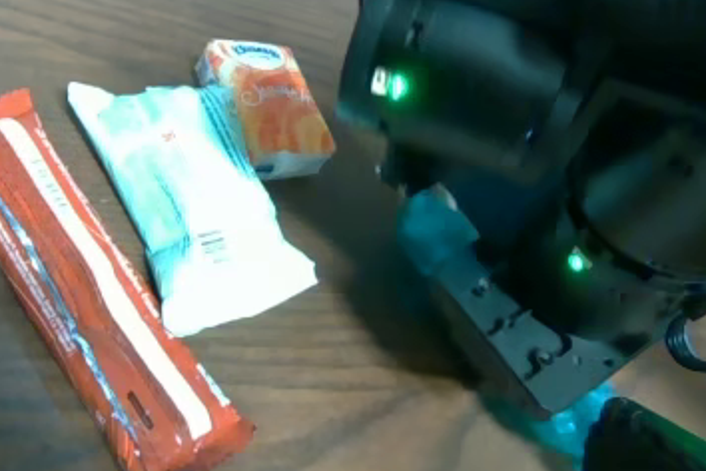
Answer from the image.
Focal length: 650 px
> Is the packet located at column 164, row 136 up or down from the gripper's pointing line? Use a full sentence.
For pointing at the packet located at column 164, row 136, the required vertical shift in the gripper's frame is down.
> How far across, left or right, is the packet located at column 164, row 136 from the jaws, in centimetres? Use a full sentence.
Seen from the wrist camera, the packet located at column 164, row 136 is offset from the fingertips by 4.5 cm to the left.
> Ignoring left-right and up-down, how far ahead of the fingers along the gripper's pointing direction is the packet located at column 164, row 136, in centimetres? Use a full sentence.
Counting only the direction the gripper points, the packet located at column 164, row 136 is ahead of the jaw tips by 18.5 cm.
